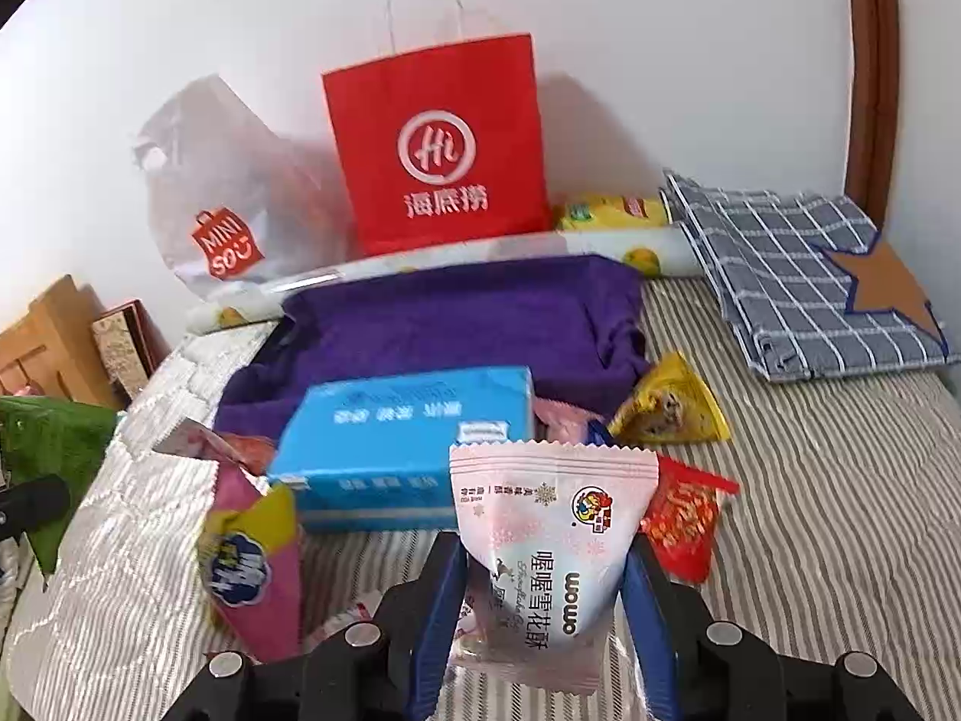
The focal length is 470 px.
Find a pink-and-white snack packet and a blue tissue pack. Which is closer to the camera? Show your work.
Pink-and-white snack packet: pixel (547, 517), depth ≈ 11.1 cm
Blue tissue pack: pixel (364, 448), depth ≈ 24.6 cm
Depths: 11.1 < 24.6
Closer: pink-and-white snack packet
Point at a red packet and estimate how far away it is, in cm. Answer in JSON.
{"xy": [683, 513], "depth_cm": 24.3}
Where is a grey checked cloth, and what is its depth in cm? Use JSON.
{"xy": [760, 244], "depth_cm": 43.9}
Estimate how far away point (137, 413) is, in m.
0.400
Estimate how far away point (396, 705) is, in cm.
6.4
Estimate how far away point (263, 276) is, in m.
0.482
